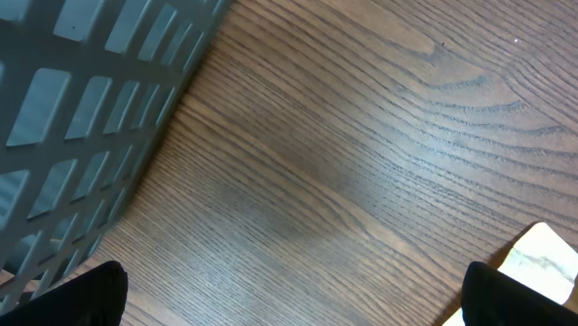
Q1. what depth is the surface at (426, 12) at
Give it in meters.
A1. 0.213

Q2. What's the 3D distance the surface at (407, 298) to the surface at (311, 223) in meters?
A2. 0.093

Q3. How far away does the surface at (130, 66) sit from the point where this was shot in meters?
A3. 0.128

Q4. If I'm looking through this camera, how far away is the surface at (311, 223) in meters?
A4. 0.239

